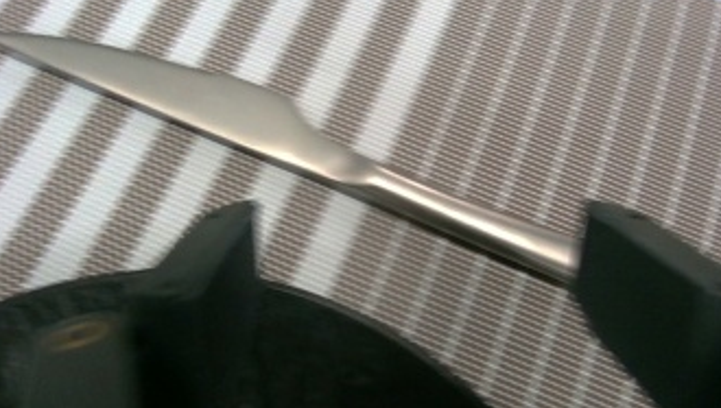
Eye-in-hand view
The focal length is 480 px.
Tell me whether the point at (171, 396) is closer to the camera than the point at (101, 40). True or false?
True
So how far is the point at (400, 81) from the point at (217, 171)?
I get 2.5 inches.
For this image, determine the depth of the knife at (241, 121).
Roughly 5.8 inches from the viewpoint.
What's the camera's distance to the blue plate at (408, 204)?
I don't see the blue plate anywhere in the frame.
